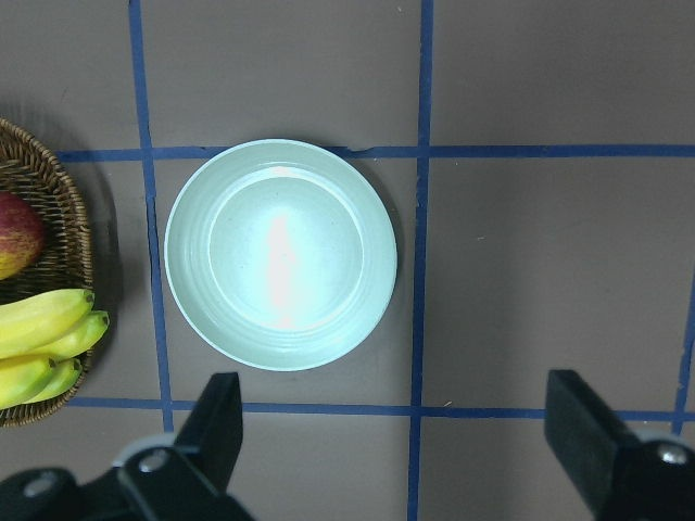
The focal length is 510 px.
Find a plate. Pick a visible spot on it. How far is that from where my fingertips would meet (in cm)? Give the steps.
Where the fingertips would meet: at (392, 382), depth ≈ 15.9 cm
Plate: at (280, 241), depth ≈ 43.9 cm
Ahead = object depth - fingertip depth = 43.9 - 15.9 = 28.0 cm
Right of the fingertips ≈ -7.7 cm
Down from the fingertips ≈ -5.4 cm
Total distance = sqrt(ahead^2 + right^2 + down^2) = sqrt(28.0^2 + (-7.7)^2 + (-5.4)^2) = 29.5 cm
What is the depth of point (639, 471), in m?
0.096
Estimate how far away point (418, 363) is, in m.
0.460
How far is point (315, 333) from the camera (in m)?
0.450
